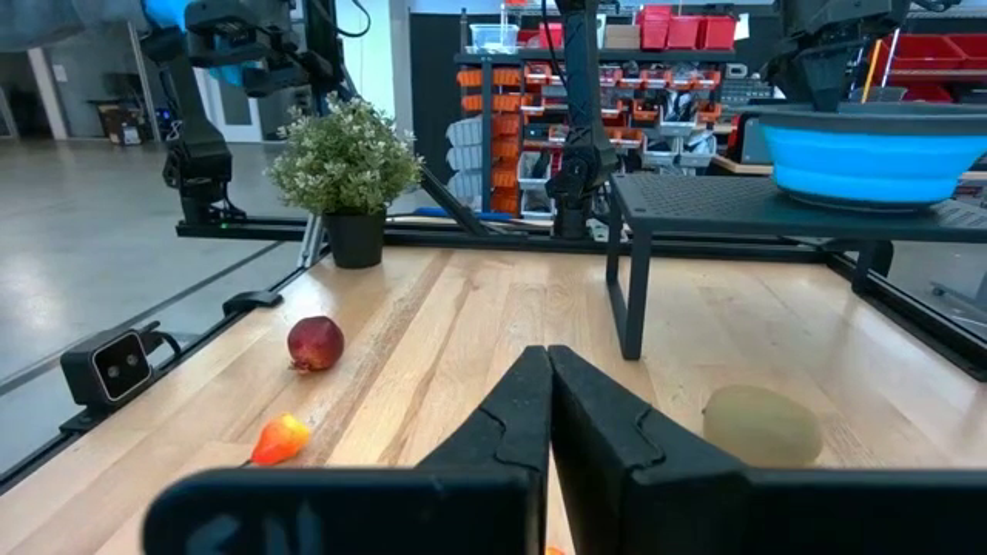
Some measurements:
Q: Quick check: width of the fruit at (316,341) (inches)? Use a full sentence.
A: To fit around the fruit at (316,341), the fingers should spread 1.7 in.
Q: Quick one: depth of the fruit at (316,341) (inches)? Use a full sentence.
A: The estimated depth of the fruit at (316,341) from the camera is 16.7 in.
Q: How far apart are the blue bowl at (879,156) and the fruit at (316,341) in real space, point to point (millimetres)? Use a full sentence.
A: The vector from the blue bowl at (879,156) to the fruit at (316,341) has a length of 487 mm.
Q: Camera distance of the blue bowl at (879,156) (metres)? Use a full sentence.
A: The blue bowl at (879,156) lies at roughly 0.397 m from the camera.
